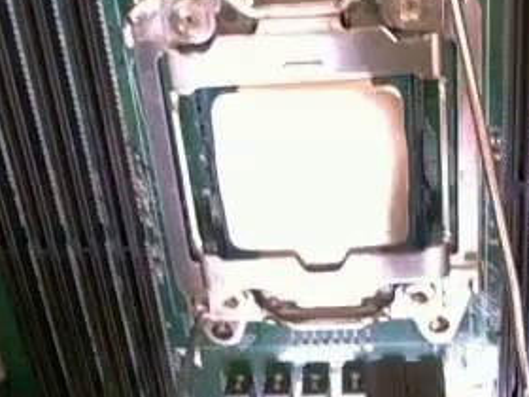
The estimated depth of the cpu from the camera is 17 cm.
Side to side, the width of the cpu is about 4 cm.
